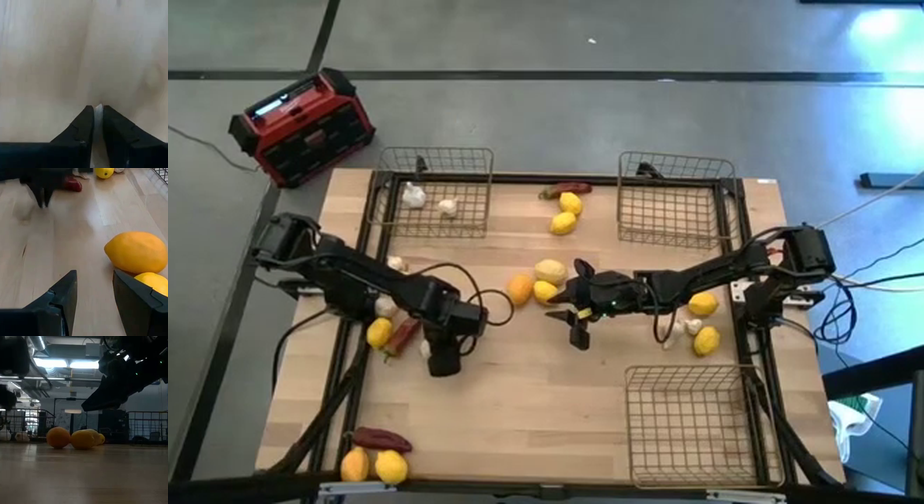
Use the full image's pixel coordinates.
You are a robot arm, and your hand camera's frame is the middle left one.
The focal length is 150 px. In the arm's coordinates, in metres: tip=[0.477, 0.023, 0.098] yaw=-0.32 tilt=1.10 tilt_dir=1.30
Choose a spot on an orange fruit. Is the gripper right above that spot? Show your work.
Orange fruit: pixel (136, 252)
Spot straight below the gripper: (96, 320)
Error right in the image ≈ 0.052 m
Error up in the image ≈ 0.062 m
Image right, in the arm's axes = (cos(yaw), sin(yaw)) = (cos(-0.32), sin(-0.32)) = (0.949, -0.315)
Image up, in the arm's axes = (-sin(yaw), cos(yaw)) = (0.315, 0.949)
Move = error right × image right + error up × image up = 0.052 × (0.949, -0.315) + 0.062 × (0.315, 0.949) = (0.069, 0.042) m
Target = tip + move = (0.477, 0.023) + (0.069, 0.042) = (0.546, 0.065) m
Distance to move = √(0.069² + 0.042²) = 0.081 m
Lined up (within 0.02 m)? 0.081 ≥ 0.02, so no
